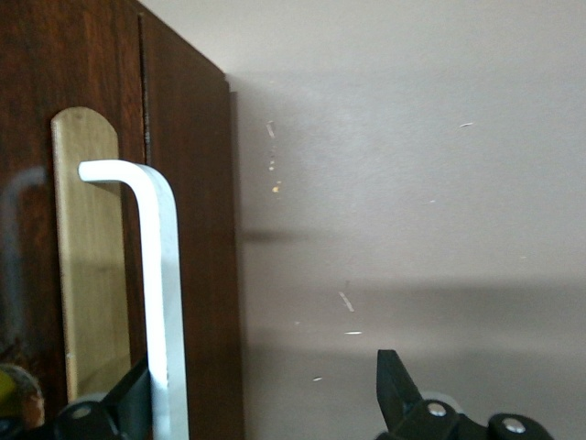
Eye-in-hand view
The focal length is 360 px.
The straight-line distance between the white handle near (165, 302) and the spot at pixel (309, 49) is 8.4 in.
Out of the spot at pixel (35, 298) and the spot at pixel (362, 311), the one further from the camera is the spot at pixel (362, 311).
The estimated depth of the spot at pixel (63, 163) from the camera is 4.9 in.
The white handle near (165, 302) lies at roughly 4.9 in from the camera.
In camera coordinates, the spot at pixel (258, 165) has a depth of 10.8 in.
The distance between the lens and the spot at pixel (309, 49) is 10.2 in.
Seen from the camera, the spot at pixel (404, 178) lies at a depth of 9.8 in.
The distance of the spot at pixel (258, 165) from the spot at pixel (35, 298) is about 7.3 in.
